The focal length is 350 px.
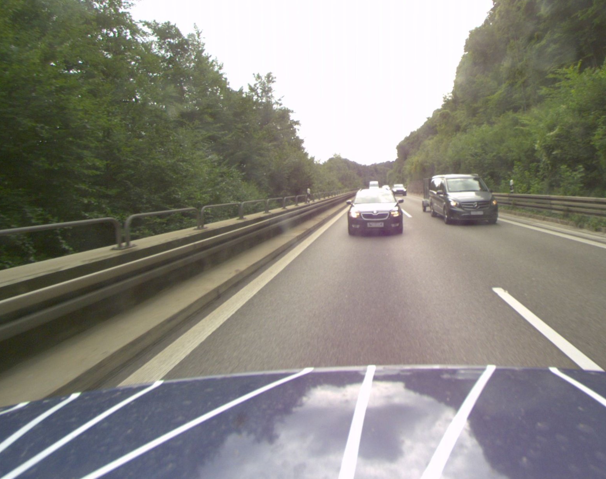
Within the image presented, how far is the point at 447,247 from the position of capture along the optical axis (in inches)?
343

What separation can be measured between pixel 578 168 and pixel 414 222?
6.85 meters

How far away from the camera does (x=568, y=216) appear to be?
10430 mm

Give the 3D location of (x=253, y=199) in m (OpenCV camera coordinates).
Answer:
(-2.82, -2.49, 22.67)

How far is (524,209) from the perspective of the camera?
14.0 meters

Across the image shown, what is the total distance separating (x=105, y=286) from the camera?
4.28 metres

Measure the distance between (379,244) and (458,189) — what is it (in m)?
8.02

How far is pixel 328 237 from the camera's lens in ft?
39.5

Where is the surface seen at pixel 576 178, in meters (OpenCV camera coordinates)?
(9.15, -1.94, 10.22)

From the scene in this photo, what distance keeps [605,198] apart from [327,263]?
10315 millimetres

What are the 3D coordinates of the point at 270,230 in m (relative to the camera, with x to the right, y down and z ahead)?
(-0.81, -0.28, 10.14)

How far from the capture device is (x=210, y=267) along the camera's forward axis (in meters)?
6.90

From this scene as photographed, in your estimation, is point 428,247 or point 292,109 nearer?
point 428,247

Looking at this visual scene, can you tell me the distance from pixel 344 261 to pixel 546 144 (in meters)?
12.2

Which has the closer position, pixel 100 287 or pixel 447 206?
pixel 100 287

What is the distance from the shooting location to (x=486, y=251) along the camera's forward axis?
7.97 m

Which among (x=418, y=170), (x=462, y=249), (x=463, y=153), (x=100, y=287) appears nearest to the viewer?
(x=100, y=287)

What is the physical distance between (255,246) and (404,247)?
3807 mm

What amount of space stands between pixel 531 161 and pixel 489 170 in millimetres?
4197

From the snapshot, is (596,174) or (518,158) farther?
(518,158)

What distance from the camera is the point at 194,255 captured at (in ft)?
19.8

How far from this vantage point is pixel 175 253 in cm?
585

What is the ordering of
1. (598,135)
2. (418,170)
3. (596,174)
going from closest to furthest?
(598,135) → (596,174) → (418,170)
